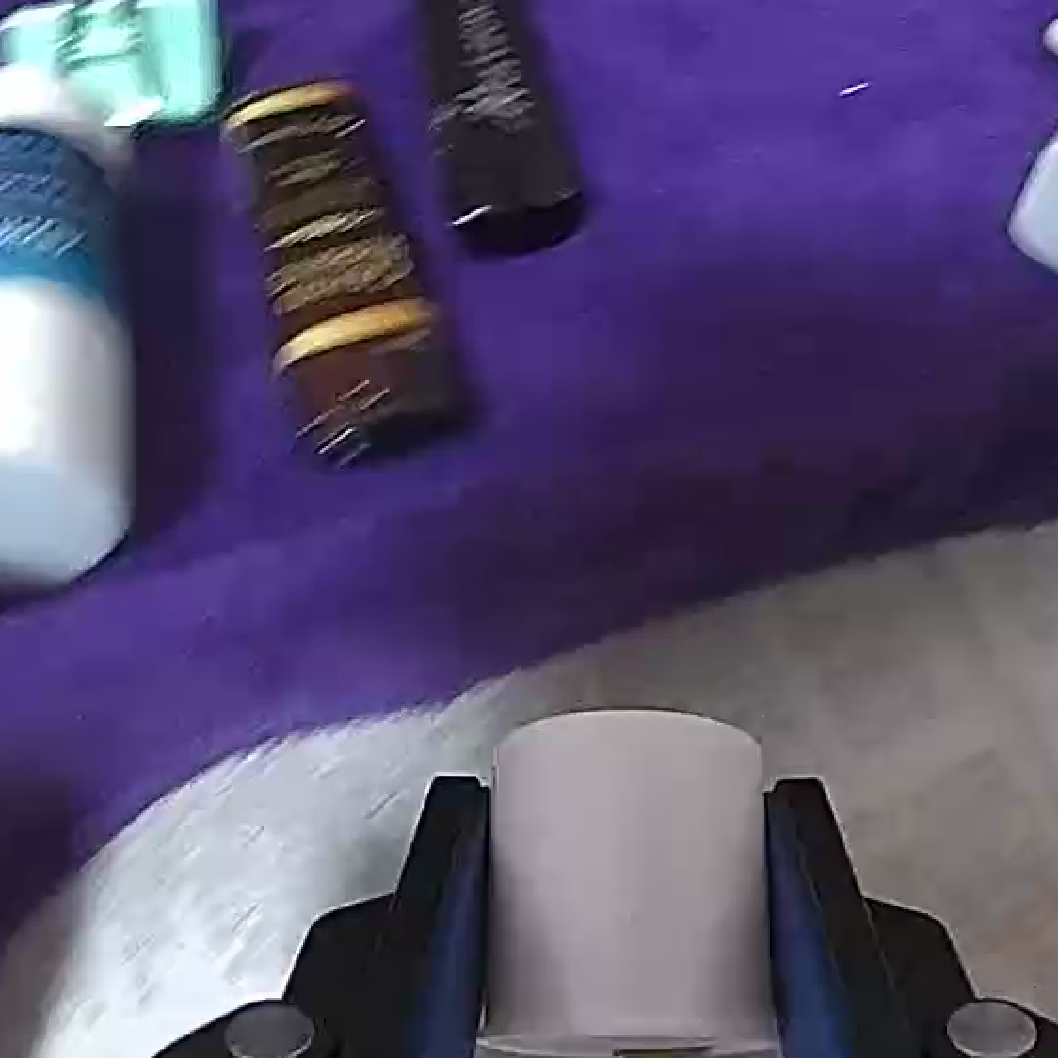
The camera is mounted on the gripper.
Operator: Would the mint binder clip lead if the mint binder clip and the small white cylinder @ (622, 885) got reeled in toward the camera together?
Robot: no
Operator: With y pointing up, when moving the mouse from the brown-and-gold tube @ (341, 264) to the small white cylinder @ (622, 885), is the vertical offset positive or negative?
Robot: negative
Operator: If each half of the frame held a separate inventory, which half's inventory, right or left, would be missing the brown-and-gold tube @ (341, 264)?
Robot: right
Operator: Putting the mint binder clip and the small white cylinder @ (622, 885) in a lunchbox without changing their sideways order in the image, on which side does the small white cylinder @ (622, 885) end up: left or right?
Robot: right
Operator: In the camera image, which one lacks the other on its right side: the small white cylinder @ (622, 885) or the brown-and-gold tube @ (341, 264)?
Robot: the small white cylinder
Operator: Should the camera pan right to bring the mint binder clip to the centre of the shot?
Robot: no
